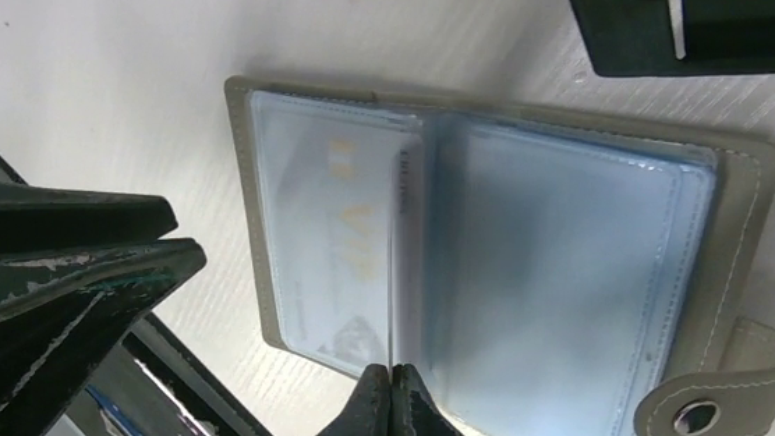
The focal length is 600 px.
Input: What gripper opening do I need for the card holder located at [558, 224], in m? Round it. Digits only.
Output: 0.10
Input: What distance separates the card holder located at [558, 224] from the camera, in m? Round it. Digits only.
Output: 0.15
